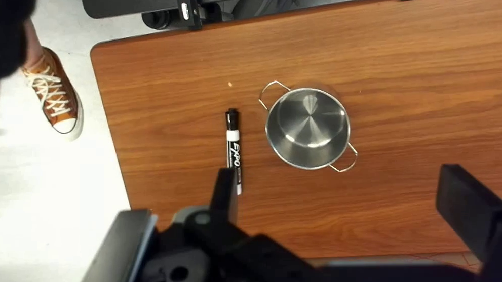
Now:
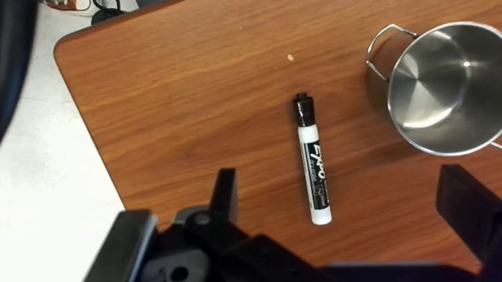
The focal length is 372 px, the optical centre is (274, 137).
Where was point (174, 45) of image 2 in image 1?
[159, 62]
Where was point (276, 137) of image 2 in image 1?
[215, 132]
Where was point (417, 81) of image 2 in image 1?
[310, 116]
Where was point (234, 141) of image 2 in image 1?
[188, 129]
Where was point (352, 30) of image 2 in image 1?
[272, 75]
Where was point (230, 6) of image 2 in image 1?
[197, 45]
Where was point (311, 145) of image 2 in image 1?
[232, 142]
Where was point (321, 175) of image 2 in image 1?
[236, 163]
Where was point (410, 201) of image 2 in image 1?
[298, 195]
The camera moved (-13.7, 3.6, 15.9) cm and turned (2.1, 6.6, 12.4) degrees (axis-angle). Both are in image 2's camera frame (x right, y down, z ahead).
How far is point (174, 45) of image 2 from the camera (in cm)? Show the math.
Match in image 1: (159, 62)
Lens distortion: small
Without the rotation = (159, 62) rotated by (-2.1, -6.6, -12.4) degrees = (98, 105)
Shift in x = 98 − 174 = -76 px
Pixels from centre = 98 − 274 = -176 px
Depth = (focal length × move right − pixels from centre × move ahead) / shift = (372 × (-13.7) − (-176) × 15.9) / (-76) = (-5096.4 − (-2798.4)) / (-76) = -2298 / (-76) = 30.2 cm
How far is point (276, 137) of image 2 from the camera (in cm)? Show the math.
Match in image 1: (215, 132)
Lens distortion: small
Without the rotation = (215, 132) rotated by (-2.1, -6.6, -12.4) degrees = (172, 163)
Shift in x = 172 − 276 = -104 px
Pixels from centre = 172 − 274 = -102 px
Depth = (focal length × move right − pixels from centre × move ahead) / shift = (372 × (-13.7) − (-102) × 15.9) / (-104) = (-5096.4 − (-1621.8)) / (-104) = -3474.6 / (-104) = 33.4 cm
